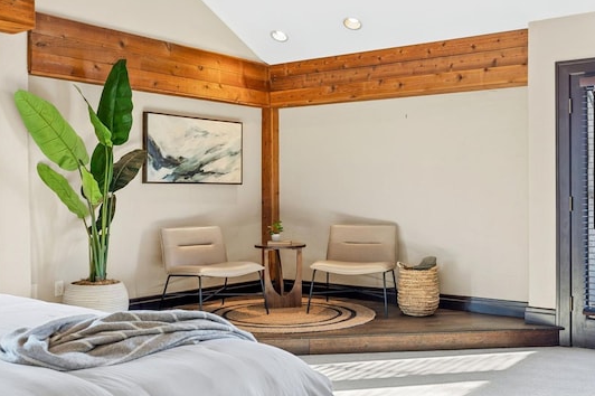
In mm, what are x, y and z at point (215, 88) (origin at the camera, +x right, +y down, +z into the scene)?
(-754, -1000, 6114)

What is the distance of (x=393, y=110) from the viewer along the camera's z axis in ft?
19.9

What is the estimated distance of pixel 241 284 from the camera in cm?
647

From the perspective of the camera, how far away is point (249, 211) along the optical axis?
21.8 feet

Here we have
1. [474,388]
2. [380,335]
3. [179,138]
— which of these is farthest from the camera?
[179,138]

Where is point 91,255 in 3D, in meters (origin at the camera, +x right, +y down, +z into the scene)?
(-1.51, 0.42, 4.88)

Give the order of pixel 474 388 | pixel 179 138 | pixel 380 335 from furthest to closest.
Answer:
pixel 179 138 > pixel 380 335 > pixel 474 388

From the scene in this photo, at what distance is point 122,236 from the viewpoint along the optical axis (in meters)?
5.46

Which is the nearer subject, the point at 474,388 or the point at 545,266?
the point at 474,388

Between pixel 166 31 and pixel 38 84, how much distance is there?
1.28 metres

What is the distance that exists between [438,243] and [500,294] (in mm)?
679

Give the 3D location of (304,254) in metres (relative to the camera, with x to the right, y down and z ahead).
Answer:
(0.07, 0.56, 6.64)

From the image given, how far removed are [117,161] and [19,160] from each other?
684 mm

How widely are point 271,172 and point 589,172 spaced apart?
3.10 metres

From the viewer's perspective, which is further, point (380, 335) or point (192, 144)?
point (192, 144)

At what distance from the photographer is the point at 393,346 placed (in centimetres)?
479

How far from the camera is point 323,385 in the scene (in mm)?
2158

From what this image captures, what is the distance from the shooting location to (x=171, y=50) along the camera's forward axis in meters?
5.74

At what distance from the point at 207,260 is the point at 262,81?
1.96 m

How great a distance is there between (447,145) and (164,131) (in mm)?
2442

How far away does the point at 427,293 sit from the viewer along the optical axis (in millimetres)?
5302

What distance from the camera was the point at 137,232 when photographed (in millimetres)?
5578

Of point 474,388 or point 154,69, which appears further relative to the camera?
point 154,69
